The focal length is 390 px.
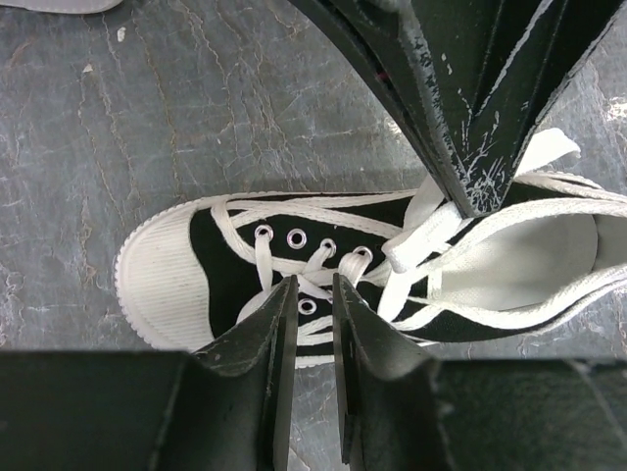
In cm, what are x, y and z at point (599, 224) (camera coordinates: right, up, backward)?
(13.2, 0.6, -17.9)

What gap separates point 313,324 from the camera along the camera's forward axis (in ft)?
0.58

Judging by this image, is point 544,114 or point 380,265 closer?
point 544,114

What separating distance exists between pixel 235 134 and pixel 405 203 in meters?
0.11

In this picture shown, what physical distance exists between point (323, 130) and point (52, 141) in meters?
0.15

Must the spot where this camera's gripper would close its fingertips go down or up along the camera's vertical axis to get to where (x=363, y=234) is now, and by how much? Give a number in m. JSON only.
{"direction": "up", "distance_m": 0.020}

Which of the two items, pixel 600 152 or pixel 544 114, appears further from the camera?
pixel 600 152

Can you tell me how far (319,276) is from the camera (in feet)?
0.54

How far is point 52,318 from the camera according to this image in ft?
0.73

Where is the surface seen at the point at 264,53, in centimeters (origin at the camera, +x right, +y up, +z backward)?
(-3.1, 10.3, -21.5)

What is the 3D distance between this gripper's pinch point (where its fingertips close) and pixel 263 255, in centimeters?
3.1

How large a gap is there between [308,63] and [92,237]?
15.9 cm

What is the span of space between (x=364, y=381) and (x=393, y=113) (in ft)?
0.22

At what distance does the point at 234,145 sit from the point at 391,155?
0.292ft

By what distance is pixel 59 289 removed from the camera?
222mm

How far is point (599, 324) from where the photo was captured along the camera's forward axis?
0.22 meters

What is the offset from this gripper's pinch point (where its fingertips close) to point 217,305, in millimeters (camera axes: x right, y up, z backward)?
(-46, -14, -32)

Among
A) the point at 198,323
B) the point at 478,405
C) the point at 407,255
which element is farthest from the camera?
the point at 198,323

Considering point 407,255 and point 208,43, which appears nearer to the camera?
point 407,255

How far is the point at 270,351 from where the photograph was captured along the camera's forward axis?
0.10 m

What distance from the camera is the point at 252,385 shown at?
0.238 feet

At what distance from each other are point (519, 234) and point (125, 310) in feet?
0.63

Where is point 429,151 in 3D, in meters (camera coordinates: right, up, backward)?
(0.030, 0.023, -0.103)

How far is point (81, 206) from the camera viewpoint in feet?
0.72

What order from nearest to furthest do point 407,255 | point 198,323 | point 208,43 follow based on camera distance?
point 407,255 → point 198,323 → point 208,43

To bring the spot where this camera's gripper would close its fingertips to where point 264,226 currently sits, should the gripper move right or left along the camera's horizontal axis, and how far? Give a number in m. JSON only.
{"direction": "left", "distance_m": 0.023}

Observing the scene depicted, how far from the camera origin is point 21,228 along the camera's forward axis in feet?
0.72
